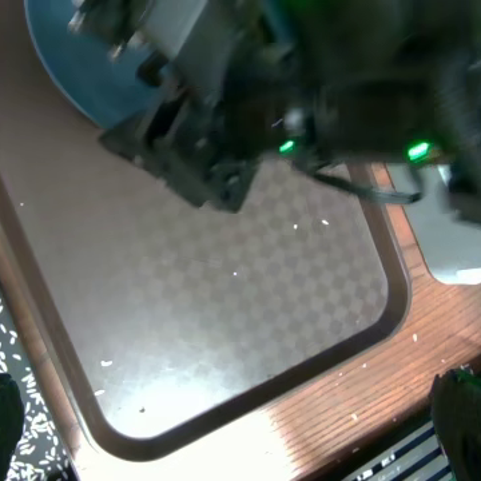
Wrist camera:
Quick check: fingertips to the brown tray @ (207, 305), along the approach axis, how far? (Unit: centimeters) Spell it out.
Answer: Twenty-two centimetres
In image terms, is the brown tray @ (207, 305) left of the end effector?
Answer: Yes
